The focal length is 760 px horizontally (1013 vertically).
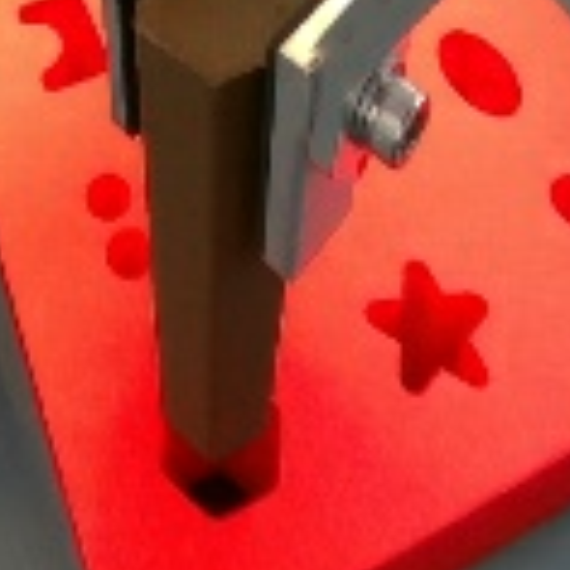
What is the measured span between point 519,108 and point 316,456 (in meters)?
0.136

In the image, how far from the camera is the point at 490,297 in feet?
0.796

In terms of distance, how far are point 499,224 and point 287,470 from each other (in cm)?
10.0

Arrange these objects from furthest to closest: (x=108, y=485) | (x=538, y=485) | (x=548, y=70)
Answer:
(x=548, y=70), (x=538, y=485), (x=108, y=485)

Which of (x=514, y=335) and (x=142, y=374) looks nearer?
(x=142, y=374)

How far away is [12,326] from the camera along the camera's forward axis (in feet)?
0.898

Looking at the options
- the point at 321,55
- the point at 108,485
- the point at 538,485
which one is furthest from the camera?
the point at 538,485

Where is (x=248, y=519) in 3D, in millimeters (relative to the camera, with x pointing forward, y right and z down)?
(198, -10, 46)

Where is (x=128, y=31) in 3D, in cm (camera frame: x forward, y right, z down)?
(14.1, -3.0, -3.6)

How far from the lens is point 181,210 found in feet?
0.464

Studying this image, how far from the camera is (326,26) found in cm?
11.6

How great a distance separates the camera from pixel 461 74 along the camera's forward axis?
31.1 centimetres

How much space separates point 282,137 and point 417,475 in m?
0.111

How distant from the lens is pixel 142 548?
190mm

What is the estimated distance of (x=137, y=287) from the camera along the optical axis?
0.228 m

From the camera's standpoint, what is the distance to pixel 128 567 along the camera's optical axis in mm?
188

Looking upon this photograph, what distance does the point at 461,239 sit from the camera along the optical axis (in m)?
0.252

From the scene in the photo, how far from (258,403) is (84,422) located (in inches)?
2.00

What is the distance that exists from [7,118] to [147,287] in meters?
0.076

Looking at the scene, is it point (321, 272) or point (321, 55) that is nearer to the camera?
point (321, 55)

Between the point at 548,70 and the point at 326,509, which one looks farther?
the point at 548,70

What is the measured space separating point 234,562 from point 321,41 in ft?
0.374

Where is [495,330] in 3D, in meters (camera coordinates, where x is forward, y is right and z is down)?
(0.237, 0.062, 0.011)
